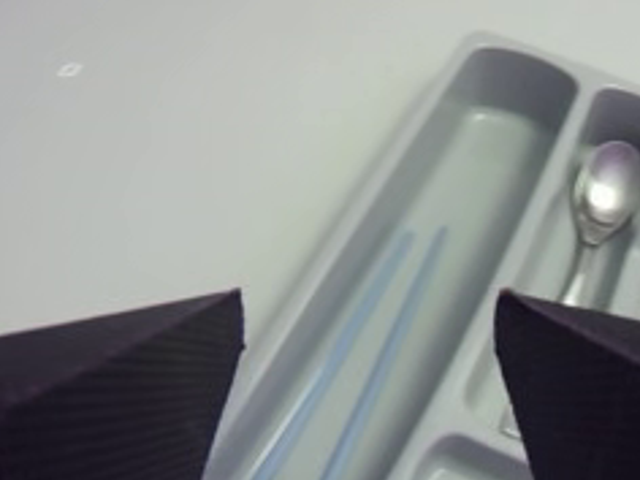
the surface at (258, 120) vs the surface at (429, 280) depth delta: 8.3cm
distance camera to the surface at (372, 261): 35.0cm
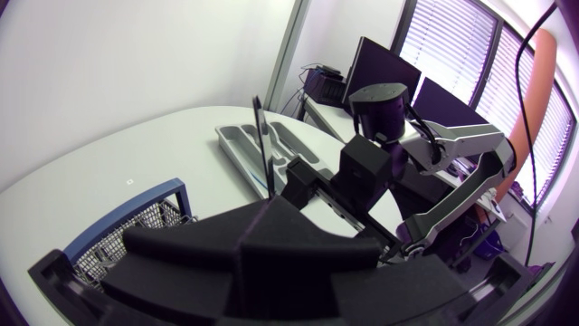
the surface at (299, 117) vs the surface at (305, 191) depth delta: 143.5cm
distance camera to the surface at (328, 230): 49.9cm
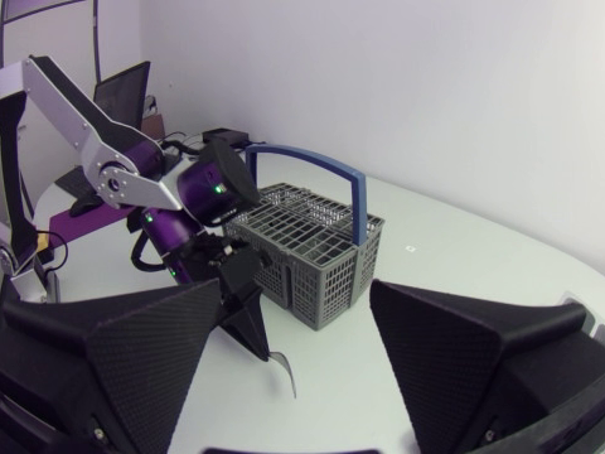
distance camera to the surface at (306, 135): 101.5cm
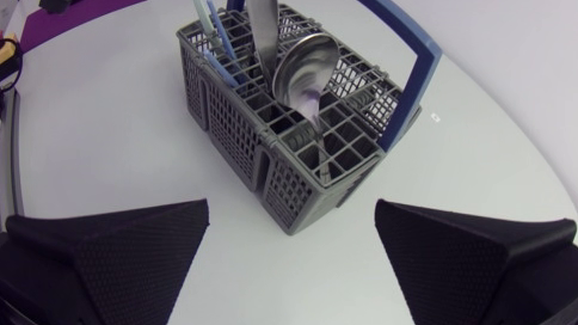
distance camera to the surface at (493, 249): 4.3cm
